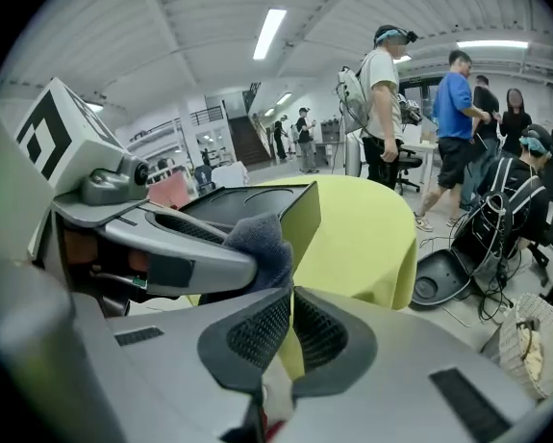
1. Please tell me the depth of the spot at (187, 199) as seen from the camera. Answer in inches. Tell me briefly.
From where the picture was taken, the spot at (187, 199) is about 93.8 in away.
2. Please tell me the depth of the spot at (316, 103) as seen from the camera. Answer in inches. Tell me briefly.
From where the picture was taken, the spot at (316, 103) is about 139.1 in away.
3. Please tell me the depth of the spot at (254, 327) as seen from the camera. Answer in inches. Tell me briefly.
From where the picture was taken, the spot at (254, 327) is about 2.8 in away.
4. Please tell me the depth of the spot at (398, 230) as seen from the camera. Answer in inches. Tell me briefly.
From where the picture was taken, the spot at (398, 230) is about 8.9 in away.
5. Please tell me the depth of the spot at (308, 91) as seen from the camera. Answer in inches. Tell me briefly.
From where the picture was taken, the spot at (308, 91) is about 141.8 in away.
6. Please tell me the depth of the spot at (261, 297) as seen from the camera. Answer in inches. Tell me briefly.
From where the picture was taken, the spot at (261, 297) is about 3.5 in away.
